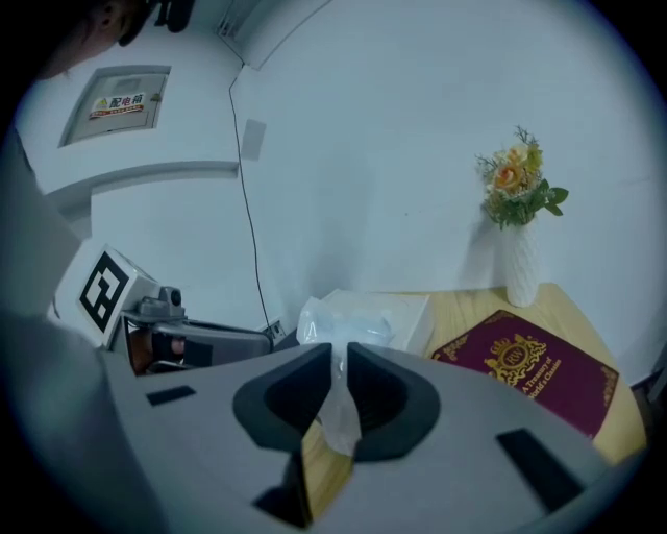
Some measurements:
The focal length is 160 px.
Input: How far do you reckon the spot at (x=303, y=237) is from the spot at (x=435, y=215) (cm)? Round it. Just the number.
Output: 49
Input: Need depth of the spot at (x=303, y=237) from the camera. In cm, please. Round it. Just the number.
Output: 64
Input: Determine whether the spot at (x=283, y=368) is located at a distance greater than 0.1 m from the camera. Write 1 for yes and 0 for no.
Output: 0
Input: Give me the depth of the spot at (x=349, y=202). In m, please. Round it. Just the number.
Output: 0.48
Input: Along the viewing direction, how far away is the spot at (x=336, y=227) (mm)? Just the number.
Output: 539
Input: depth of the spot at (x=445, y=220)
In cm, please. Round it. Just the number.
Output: 34
